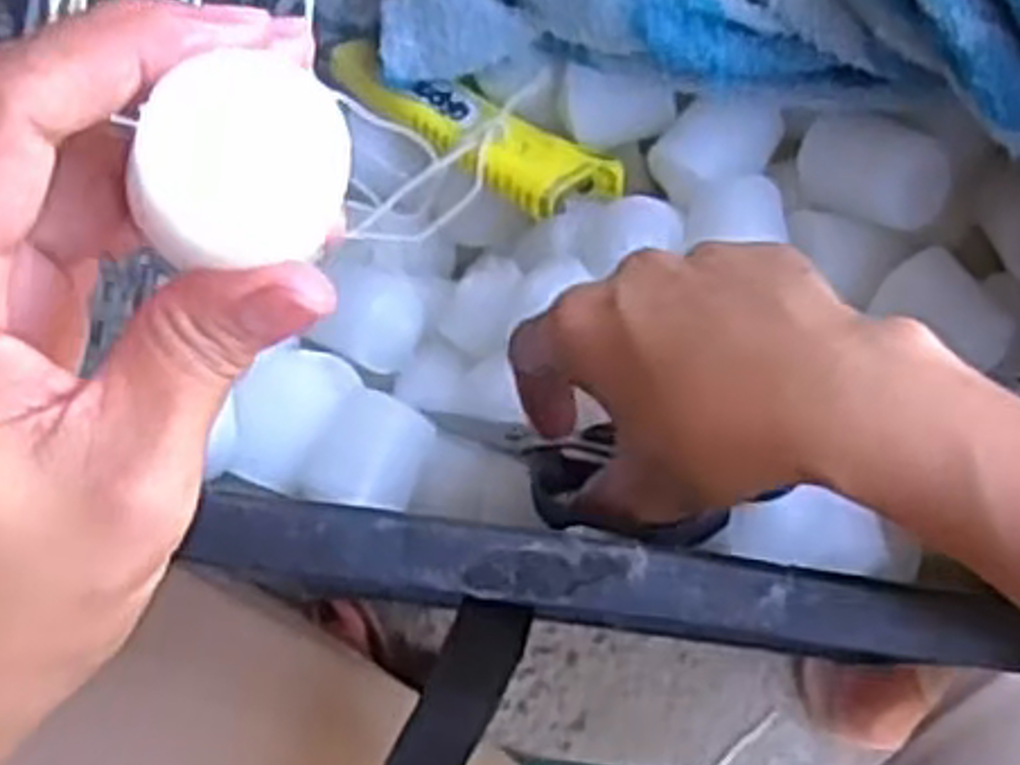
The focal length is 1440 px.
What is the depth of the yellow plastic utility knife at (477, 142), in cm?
56.6
